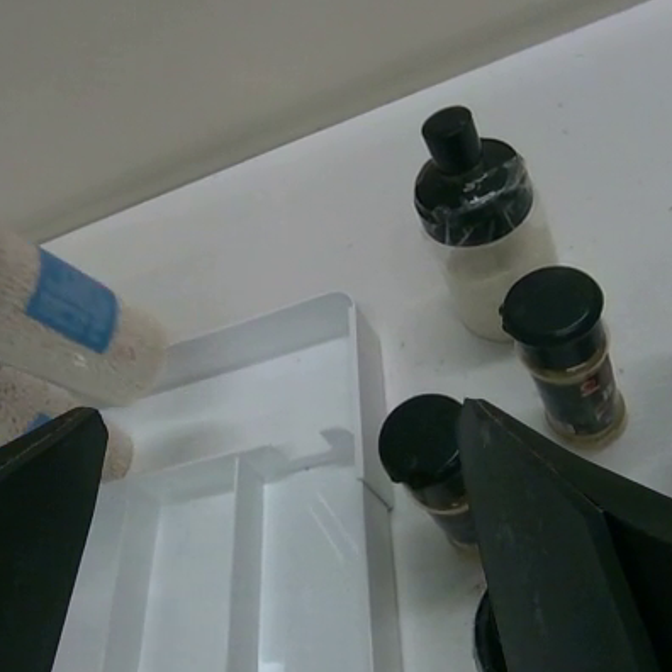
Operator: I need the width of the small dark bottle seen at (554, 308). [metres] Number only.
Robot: 0.034
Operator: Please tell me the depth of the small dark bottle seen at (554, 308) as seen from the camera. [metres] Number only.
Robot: 0.274
